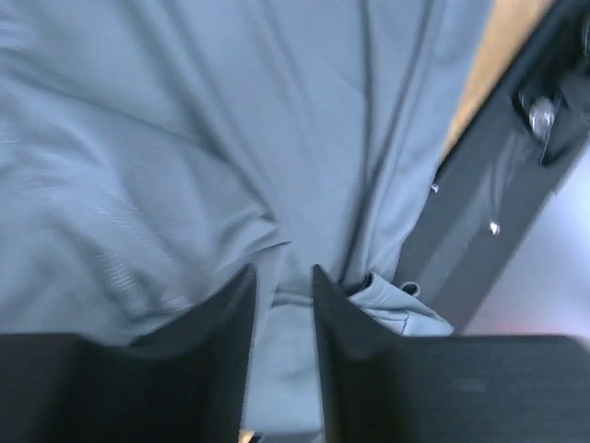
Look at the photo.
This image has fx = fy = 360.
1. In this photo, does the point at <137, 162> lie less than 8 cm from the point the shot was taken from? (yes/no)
No.
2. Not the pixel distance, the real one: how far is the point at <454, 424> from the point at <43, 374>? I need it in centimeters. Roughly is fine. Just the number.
4
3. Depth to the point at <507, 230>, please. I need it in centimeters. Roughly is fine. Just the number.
32
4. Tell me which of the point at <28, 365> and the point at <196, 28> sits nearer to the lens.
point at <28, 365>
